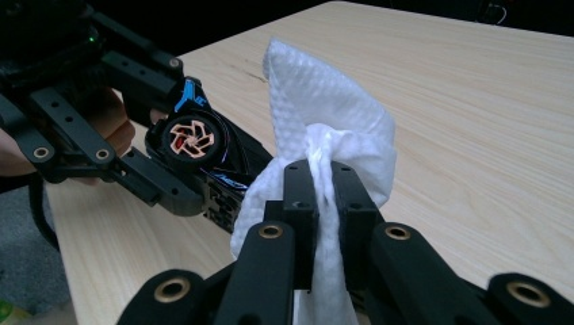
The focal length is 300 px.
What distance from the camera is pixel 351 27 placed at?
50.6 cm

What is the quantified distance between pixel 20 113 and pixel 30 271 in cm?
122.3

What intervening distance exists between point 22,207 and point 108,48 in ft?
4.944

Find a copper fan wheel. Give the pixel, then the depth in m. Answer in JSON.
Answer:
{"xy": [191, 137], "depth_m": 0.142}

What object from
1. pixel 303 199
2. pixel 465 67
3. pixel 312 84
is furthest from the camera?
pixel 465 67

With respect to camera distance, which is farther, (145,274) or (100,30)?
(145,274)

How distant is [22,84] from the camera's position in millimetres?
131

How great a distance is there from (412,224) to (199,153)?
0.148 meters

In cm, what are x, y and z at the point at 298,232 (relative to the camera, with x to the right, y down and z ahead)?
(0.3, 1.8, 7.4)

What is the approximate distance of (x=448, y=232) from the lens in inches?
7.60

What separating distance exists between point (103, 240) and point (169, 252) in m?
0.058

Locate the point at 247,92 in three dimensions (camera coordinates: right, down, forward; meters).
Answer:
(-0.050, -0.088, 0.370)

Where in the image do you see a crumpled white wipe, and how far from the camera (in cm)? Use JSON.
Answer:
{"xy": [325, 107], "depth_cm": 11.7}

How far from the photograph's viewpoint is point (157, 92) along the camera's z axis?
15.9 centimetres

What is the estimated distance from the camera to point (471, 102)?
0.299m

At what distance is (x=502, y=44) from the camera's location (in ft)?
1.281

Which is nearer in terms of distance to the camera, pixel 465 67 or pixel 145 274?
pixel 145 274

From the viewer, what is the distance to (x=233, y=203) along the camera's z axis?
146 mm

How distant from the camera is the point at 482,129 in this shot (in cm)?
26.6
